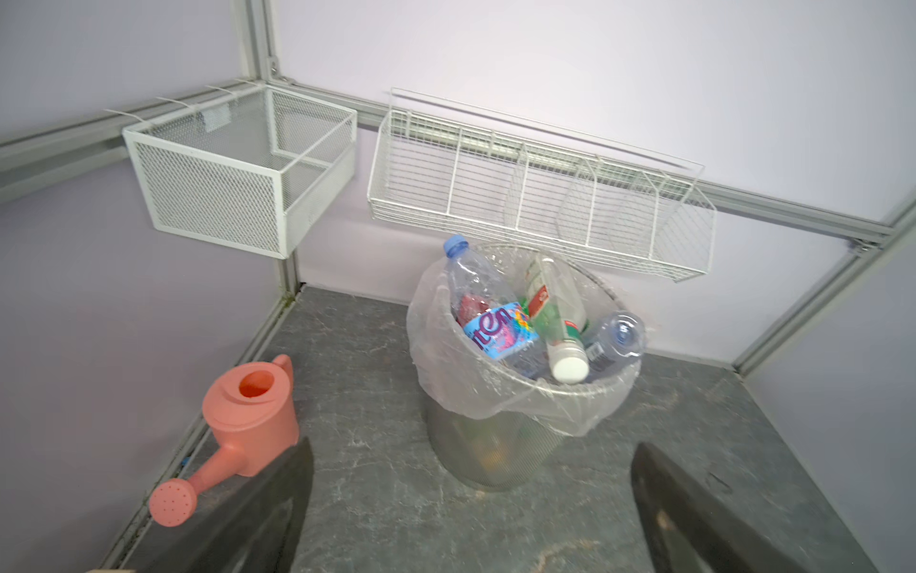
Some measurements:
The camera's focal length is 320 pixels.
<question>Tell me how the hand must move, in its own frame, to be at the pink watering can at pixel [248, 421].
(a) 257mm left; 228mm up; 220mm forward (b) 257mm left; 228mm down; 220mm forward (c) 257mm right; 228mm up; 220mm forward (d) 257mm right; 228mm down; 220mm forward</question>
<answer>b</answer>
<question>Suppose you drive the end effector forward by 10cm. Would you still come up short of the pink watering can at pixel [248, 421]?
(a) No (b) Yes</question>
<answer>b</answer>
